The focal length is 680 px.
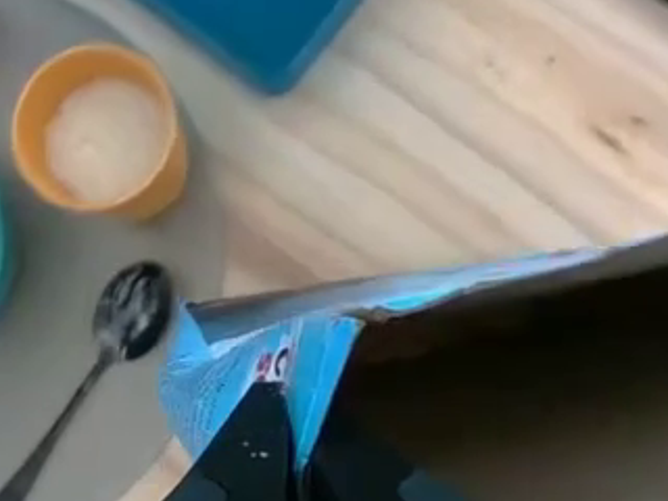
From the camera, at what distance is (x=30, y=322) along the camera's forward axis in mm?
399

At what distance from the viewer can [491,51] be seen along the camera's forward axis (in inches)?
17.25

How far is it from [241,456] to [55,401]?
0.364m

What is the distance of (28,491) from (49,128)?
0.223 metres

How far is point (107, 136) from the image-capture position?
33.7 centimetres

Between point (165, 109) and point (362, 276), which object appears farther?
point (362, 276)

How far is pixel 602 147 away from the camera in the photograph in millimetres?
434

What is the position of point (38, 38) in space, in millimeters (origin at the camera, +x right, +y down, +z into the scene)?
(-191, -137, 420)

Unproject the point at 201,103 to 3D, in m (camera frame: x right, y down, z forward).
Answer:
(-0.085, -0.093, 0.425)

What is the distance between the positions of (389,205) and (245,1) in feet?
0.519

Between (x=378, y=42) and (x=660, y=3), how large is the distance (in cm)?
16.6

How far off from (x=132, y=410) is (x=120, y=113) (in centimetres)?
17.8

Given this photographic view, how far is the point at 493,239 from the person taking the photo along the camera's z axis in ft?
1.388

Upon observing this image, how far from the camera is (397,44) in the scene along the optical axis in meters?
0.435

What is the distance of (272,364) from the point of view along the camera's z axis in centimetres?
10.3

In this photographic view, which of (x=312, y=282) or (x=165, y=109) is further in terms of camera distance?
(x=312, y=282)

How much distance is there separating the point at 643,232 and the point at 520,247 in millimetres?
70

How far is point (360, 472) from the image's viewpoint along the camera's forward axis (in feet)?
0.241

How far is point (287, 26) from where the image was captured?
432 mm

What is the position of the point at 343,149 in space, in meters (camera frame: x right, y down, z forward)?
(0.003, -0.061, 0.426)

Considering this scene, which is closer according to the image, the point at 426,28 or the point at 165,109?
the point at 165,109
